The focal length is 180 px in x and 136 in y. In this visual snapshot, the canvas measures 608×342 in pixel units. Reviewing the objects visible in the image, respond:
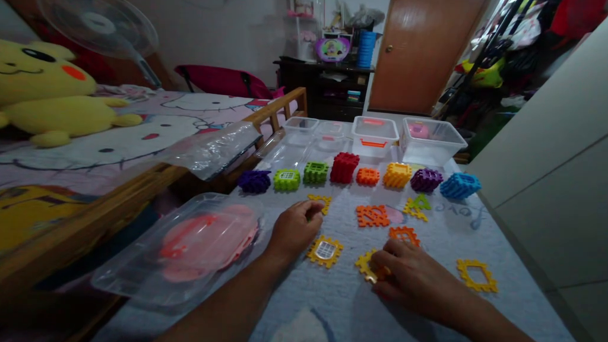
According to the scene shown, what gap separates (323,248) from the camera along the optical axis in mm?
349

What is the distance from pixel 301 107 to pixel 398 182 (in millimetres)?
939

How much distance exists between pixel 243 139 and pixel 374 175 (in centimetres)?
40.4

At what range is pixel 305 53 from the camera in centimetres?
168.6

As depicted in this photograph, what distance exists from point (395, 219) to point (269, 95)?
1337 millimetres

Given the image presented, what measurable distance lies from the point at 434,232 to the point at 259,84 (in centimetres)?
140.1

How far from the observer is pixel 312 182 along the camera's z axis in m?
0.479

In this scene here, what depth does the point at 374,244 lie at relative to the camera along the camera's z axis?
0.347 metres

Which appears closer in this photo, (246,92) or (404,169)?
(404,169)

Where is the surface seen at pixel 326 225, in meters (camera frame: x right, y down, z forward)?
(0.047, 0.144, 0.386)

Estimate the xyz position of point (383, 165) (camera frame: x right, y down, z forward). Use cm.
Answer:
(23.8, -1.9, 52.4)

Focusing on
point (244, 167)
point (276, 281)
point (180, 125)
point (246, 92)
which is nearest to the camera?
point (276, 281)

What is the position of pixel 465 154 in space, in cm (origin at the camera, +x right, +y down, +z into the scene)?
(138.7, -17.0, 131.8)

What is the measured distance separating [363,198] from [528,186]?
864mm

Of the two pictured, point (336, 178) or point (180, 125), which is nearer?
point (336, 178)

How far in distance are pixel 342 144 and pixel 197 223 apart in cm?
45.9

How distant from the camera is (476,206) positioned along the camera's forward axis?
380 mm

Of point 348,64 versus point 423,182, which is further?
point 348,64

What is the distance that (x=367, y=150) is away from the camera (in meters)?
0.572

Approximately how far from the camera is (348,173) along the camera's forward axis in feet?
1.429

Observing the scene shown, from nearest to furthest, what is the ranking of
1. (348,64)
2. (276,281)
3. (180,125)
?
(276,281), (180,125), (348,64)

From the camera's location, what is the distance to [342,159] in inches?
16.23

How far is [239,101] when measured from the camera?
47.33 inches
